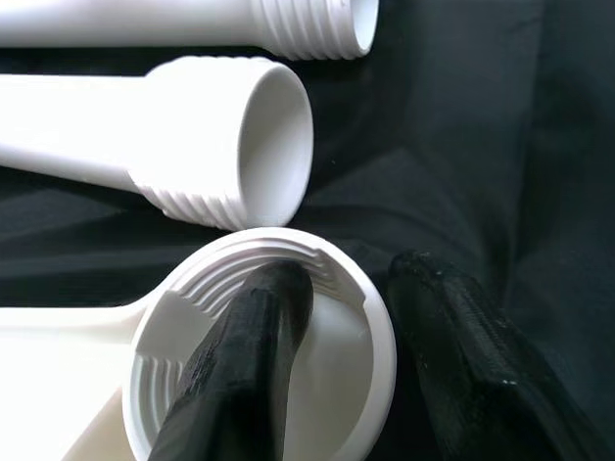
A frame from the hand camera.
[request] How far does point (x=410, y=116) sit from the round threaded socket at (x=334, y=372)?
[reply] Roughly 8.2 centimetres in a straight line.
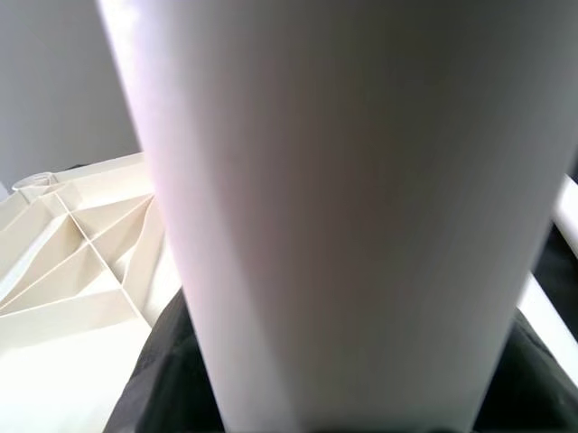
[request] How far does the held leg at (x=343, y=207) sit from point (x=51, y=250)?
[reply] Roughly 36.7 centimetres in a straight line.
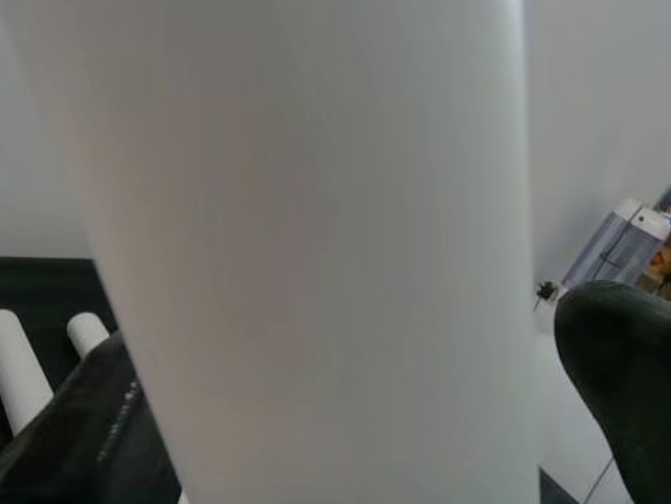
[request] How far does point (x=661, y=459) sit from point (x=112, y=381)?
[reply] Roughly 6.8 centimetres in a straight line.
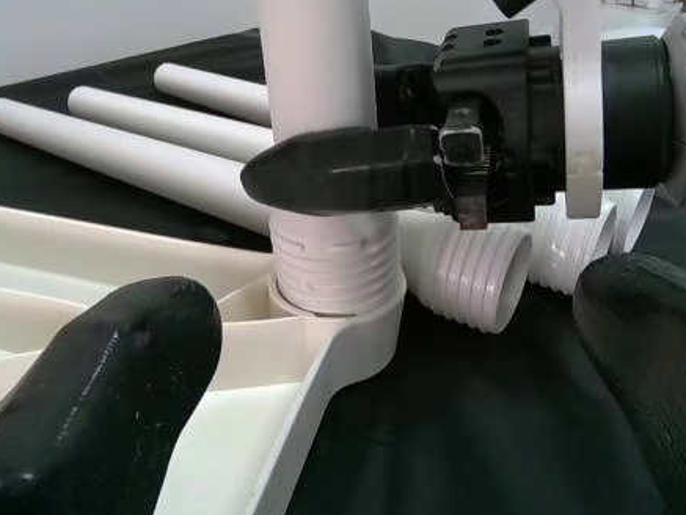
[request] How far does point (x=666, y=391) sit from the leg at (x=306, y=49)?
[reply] Roughly 15.7 centimetres in a straight line.
